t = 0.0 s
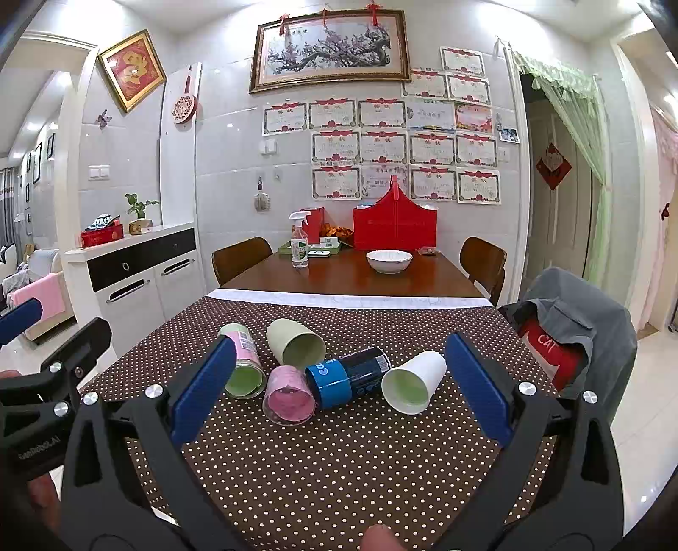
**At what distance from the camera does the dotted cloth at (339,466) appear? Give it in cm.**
Around 23.3 cm.

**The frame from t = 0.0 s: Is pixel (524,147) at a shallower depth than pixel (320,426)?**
Nope.

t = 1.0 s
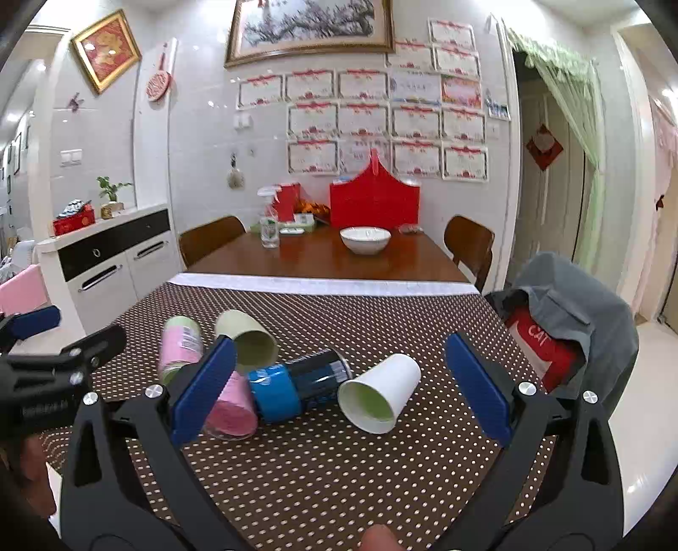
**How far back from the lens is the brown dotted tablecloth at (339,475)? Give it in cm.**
Around 20.1 cm.

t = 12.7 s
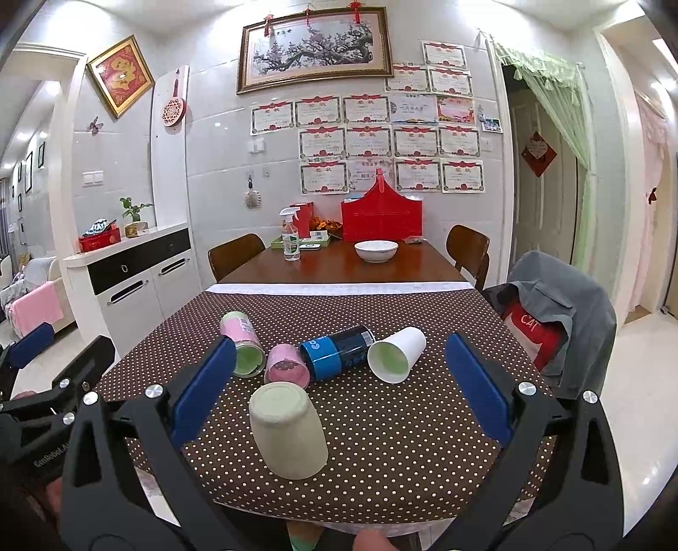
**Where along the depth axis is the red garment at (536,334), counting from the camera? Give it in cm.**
Around 57.6 cm.

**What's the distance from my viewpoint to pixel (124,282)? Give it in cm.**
Around 101.7 cm.

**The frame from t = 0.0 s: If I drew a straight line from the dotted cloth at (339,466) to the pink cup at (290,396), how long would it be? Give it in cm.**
Around 11.0 cm.

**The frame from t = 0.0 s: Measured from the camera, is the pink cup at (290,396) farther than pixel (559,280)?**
Nope.

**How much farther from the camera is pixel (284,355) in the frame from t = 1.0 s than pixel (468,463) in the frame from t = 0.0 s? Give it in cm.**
17.6 cm.

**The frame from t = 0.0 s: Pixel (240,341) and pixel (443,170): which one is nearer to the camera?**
Pixel (240,341).

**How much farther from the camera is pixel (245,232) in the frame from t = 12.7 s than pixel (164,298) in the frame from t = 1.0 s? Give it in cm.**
107.5 cm.

